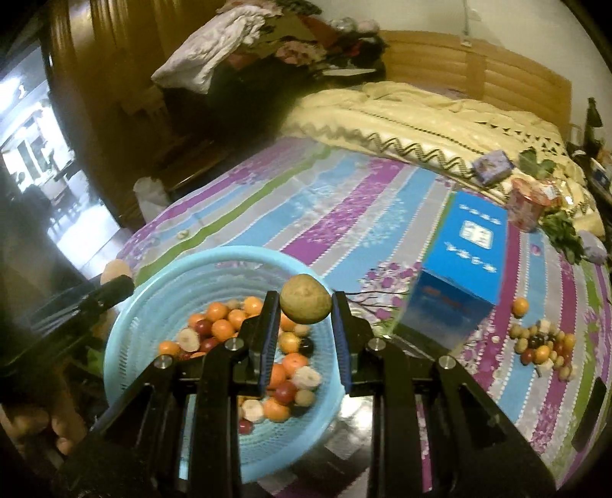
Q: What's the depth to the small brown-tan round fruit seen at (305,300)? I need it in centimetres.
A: 11.2
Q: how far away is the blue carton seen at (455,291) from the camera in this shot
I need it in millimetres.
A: 174
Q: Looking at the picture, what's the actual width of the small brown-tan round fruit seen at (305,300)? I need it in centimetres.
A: 2.6
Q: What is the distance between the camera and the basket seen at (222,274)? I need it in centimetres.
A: 39.0
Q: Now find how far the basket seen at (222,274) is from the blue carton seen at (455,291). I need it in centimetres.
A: 35.0
